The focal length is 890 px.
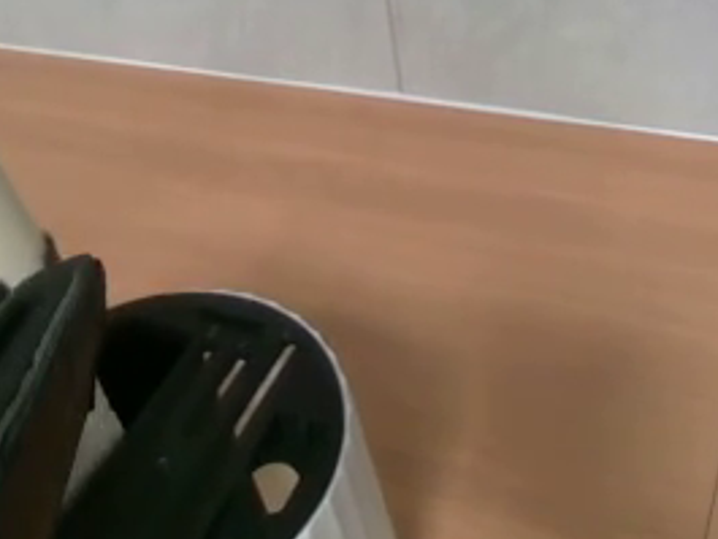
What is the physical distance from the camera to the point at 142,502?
304 millimetres

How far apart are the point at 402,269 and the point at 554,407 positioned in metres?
0.166

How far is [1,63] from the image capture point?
944mm

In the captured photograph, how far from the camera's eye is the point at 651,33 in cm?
59.8

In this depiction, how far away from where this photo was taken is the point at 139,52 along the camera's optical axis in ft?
2.762

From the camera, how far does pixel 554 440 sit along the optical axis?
531 mm

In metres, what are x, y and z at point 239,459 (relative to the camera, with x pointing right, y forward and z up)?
(-0.042, 0.317, -0.068)

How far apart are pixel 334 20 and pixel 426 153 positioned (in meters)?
0.126

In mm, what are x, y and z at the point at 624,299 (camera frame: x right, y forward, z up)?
(180, 599, -21)

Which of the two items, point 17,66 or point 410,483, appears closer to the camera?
point 410,483

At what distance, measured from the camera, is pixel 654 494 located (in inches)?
19.44

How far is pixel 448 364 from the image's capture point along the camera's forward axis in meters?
0.587

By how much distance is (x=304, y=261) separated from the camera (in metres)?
0.688

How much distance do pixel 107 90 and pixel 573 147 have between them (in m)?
0.460

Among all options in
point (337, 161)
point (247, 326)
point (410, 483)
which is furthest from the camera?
point (337, 161)

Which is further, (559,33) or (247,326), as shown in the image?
(559,33)

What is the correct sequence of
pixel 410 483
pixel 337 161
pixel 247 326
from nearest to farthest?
pixel 247 326 < pixel 410 483 < pixel 337 161

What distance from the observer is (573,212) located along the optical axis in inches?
25.74

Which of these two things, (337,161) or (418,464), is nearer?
(418,464)

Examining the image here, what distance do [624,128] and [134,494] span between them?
1.555 feet

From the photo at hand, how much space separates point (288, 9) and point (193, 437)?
48.7 cm

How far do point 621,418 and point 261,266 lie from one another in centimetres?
29.7

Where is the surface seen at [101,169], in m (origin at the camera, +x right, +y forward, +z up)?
(-0.233, 0.823, 0.090)
